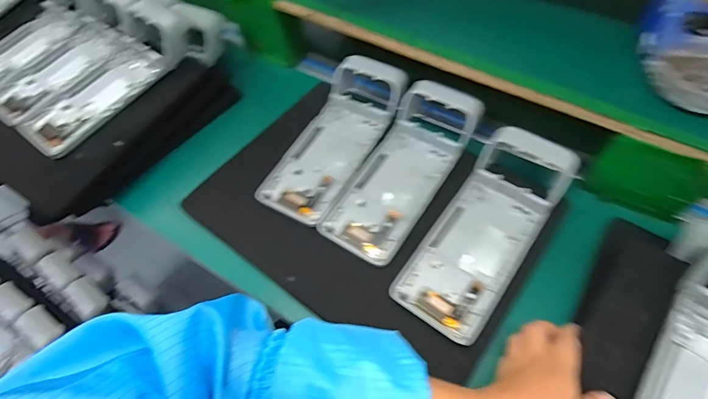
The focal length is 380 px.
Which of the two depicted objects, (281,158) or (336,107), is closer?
(281,158)

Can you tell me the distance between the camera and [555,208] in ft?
1.248

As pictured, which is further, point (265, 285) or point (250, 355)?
point (265, 285)

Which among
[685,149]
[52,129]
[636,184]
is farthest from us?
[52,129]

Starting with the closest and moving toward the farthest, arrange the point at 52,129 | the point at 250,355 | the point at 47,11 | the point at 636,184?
the point at 250,355 → the point at 636,184 → the point at 52,129 → the point at 47,11

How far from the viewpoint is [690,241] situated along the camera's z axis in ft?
1.079

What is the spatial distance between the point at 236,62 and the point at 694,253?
56.6cm

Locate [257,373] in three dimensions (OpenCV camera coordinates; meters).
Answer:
(-0.058, 0.105, 0.229)

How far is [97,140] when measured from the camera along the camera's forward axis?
423 mm

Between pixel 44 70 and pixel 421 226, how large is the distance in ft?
1.631

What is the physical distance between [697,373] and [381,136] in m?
0.346

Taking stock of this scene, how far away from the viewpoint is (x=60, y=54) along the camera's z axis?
48.1cm

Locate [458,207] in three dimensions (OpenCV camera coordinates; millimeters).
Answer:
(109, 8, 396)

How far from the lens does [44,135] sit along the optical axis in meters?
0.430

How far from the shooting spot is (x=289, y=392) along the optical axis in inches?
8.65

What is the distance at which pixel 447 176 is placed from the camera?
1.372ft

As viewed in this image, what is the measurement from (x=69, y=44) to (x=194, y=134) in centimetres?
19.8

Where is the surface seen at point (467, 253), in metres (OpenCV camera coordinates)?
(0.111, 0.053, 0.370)

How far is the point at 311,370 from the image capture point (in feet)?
0.754

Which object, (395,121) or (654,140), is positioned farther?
(395,121)

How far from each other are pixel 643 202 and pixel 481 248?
0.580 feet

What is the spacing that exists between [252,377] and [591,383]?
0.244 meters

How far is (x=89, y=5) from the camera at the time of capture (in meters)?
0.484
